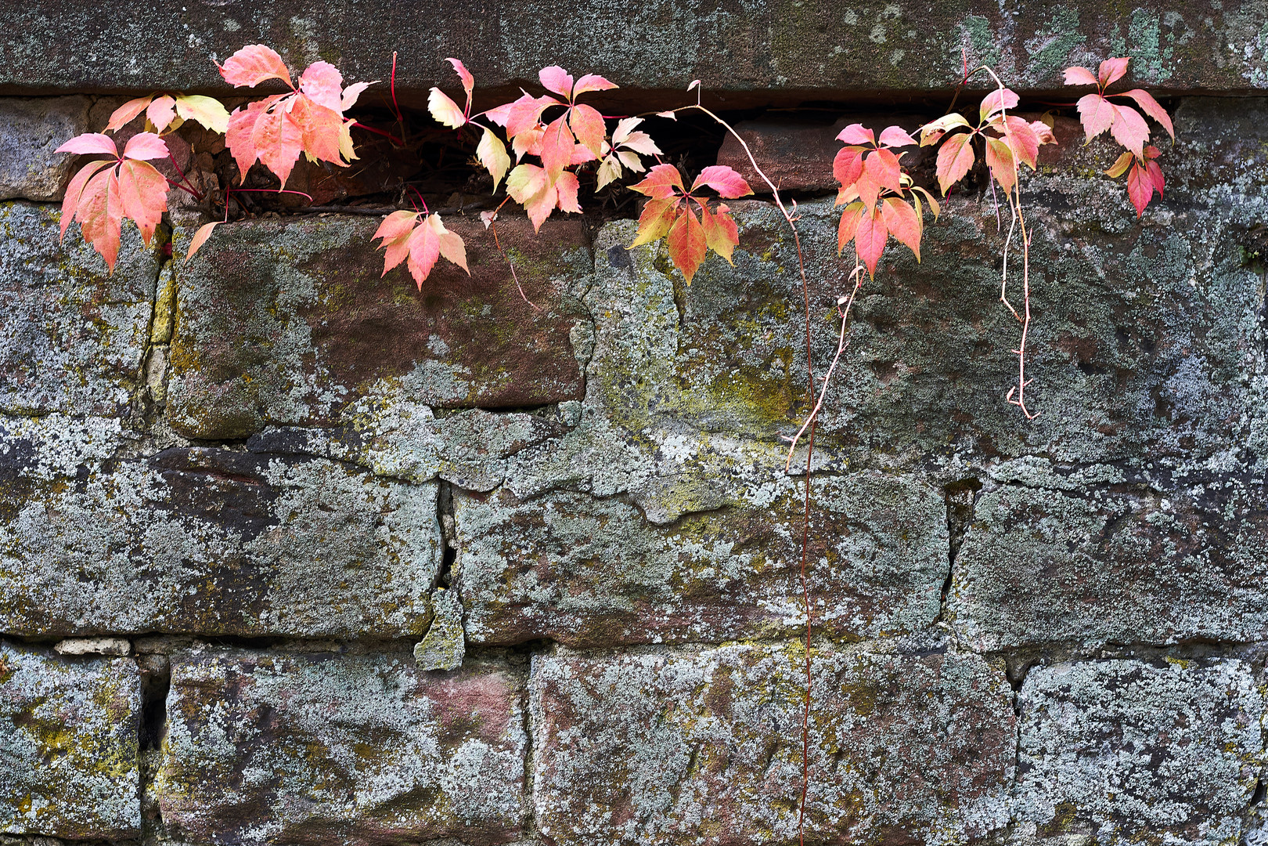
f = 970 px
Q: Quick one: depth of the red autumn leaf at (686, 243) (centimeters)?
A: 95.5 centimeters
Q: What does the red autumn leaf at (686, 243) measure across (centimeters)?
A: 4.0 centimeters
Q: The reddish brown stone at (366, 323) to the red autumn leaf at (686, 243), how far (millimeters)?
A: 345 millimeters
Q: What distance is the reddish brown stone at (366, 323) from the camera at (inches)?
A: 40.0 inches
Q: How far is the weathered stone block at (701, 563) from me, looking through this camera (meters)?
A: 1.033 meters
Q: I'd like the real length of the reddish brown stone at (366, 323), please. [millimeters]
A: 428 millimeters
